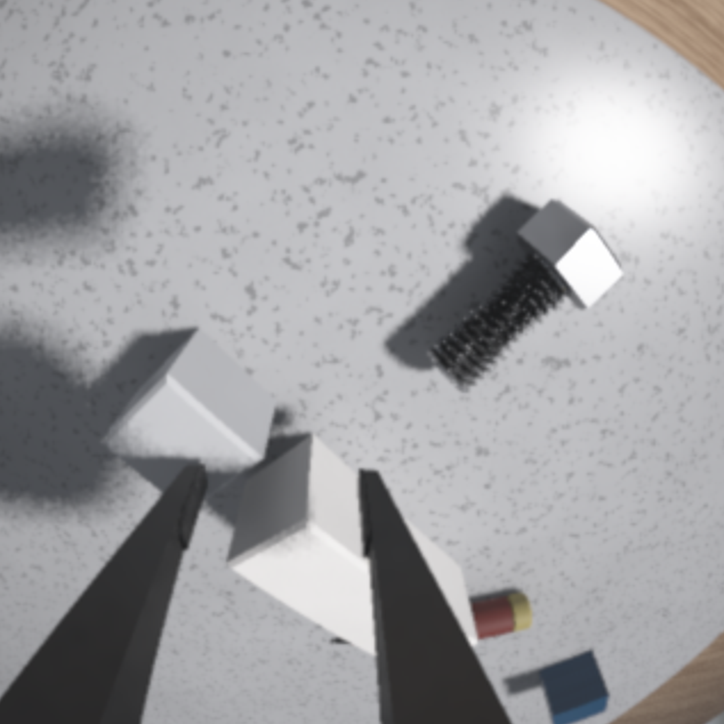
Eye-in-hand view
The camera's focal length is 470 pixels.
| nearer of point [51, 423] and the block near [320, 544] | The block near [320, 544] |
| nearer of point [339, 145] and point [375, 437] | Point [339, 145] |
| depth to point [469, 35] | 10cm |
